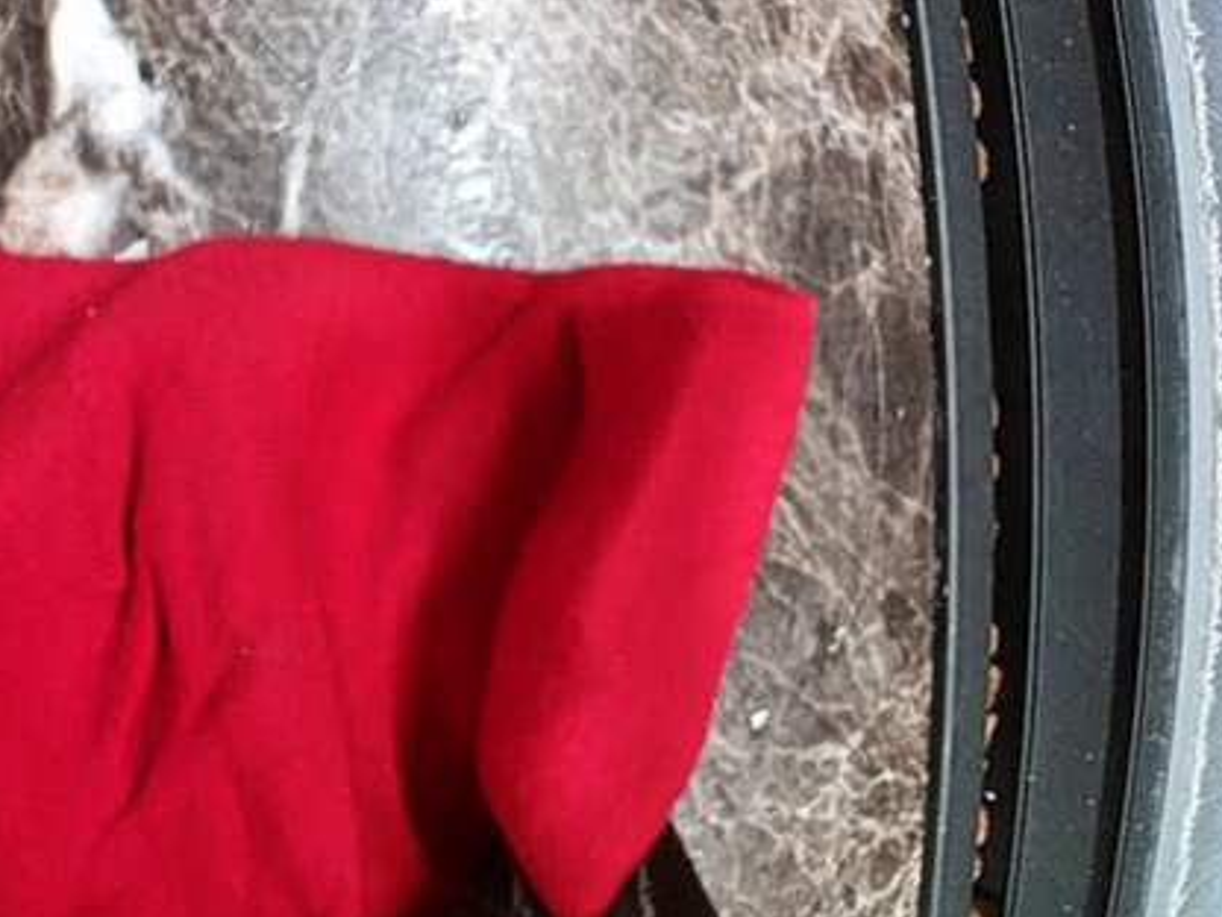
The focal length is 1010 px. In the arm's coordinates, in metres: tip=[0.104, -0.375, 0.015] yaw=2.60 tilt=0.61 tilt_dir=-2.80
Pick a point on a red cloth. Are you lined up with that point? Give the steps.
Red cloth: pixel (124, 627)
Going straight down, the gripper lands at: (555, 821)
Error right in the picture ≈ -0.041 m
Error up in the picture ≈ 0.027 m
Picture right, in the arm's axes = (cos(yaw), sin(yaw)) = (cos(2.60), sin(2.60)) = (-0.857, 0.516)
Picture up, in the arm's axes = (-sin(yaw), cos(yaw)) = (-0.516, -0.857)
Move = error right × picture right + error up × picture up = -0.041 × (-0.857, 0.516) + 0.027 × (-0.516, -0.857) = (0.021, -0.044) m
Goal = tip + move = (0.104, -0.375) + (0.021, -0.044) = (0.125, -0.419) m
Length of the move = √(0.021² + (-0.044)²) = 0.049 m
Lined up (within 0.02 m)? 0.049 ≥ 0.02, so no
